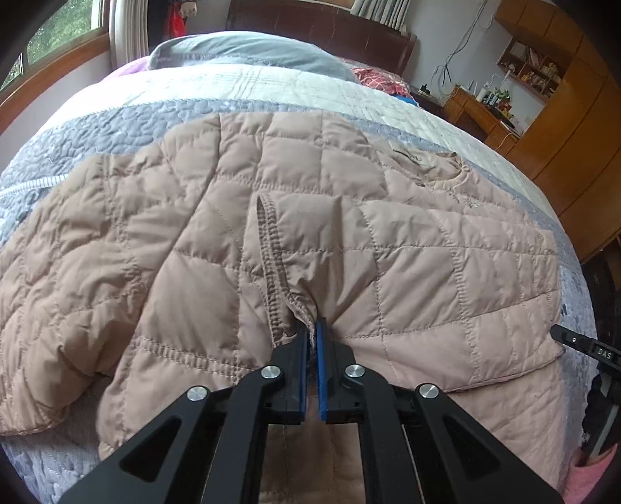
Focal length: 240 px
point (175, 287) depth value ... 10.1 cm
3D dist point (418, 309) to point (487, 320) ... 6.2 cm
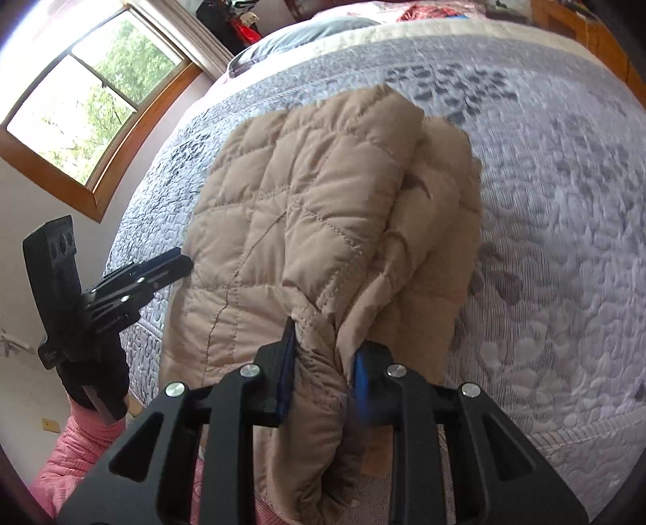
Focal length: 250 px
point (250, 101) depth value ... 46.0 cm
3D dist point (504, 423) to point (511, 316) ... 12.4 cm
